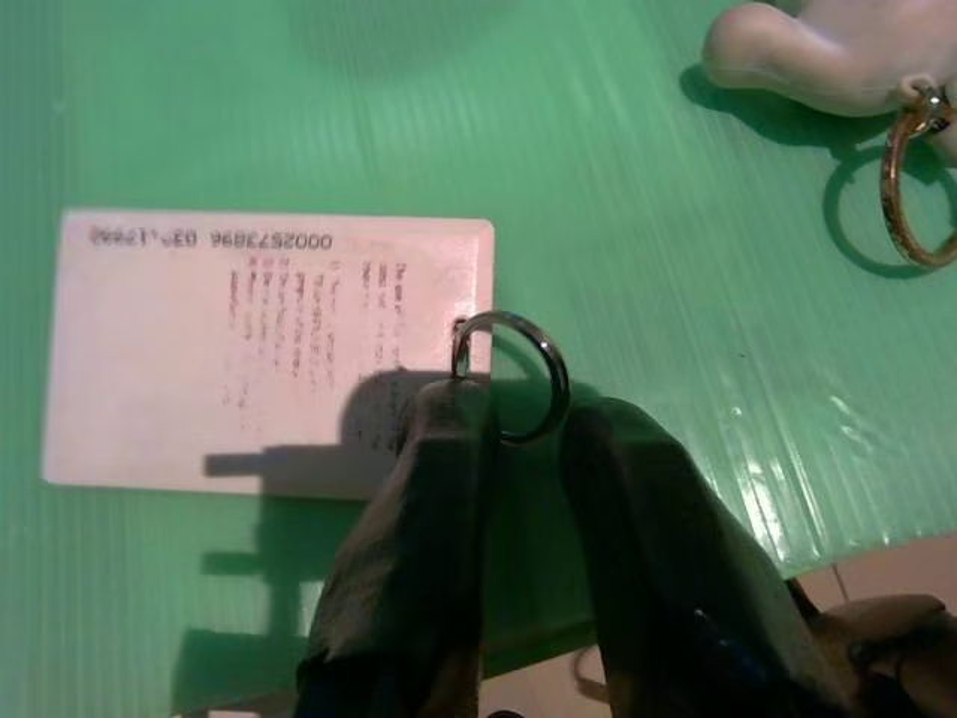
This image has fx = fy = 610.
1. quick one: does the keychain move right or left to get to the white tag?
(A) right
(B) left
B
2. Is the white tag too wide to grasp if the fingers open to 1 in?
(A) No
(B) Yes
B
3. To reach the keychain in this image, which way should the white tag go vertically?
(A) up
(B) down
A
